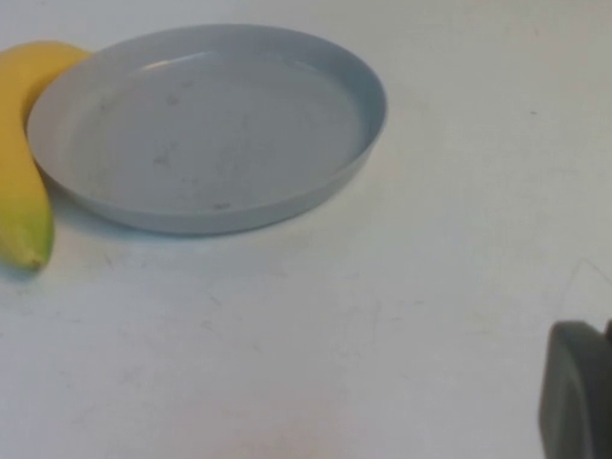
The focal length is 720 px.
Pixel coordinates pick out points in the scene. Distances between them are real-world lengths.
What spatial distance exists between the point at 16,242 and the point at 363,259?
5.42 inches

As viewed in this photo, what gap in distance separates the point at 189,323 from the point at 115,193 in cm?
8.6

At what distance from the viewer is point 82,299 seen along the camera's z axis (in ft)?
0.938

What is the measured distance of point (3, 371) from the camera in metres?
0.260

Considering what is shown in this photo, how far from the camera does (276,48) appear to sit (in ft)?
1.336

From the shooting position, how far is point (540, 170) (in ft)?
1.141

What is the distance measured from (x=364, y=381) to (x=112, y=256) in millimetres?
120

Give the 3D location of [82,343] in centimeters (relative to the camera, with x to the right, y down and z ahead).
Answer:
(-8.2, 4.2, 27.0)

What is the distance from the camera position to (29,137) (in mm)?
329

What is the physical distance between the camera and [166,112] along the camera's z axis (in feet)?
1.235

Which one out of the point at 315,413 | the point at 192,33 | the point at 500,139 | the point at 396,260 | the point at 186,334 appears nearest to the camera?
the point at 315,413

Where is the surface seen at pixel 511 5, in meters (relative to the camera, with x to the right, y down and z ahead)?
(0.136, -0.149, 0.483)

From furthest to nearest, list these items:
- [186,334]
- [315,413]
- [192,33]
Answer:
[192,33]
[186,334]
[315,413]

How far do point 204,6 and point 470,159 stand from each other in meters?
0.225

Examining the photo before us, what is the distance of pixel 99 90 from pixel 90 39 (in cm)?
8.2

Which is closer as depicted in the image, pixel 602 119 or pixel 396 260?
pixel 396 260

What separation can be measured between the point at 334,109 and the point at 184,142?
79mm

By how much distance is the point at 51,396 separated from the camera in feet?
0.827

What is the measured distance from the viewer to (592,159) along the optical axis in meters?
0.354

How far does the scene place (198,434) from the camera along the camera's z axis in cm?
24.1

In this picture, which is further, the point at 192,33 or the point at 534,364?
the point at 192,33

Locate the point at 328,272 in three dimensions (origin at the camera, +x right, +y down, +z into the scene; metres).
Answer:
(0.009, 0.018, 0.296)

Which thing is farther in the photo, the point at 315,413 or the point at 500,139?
the point at 500,139
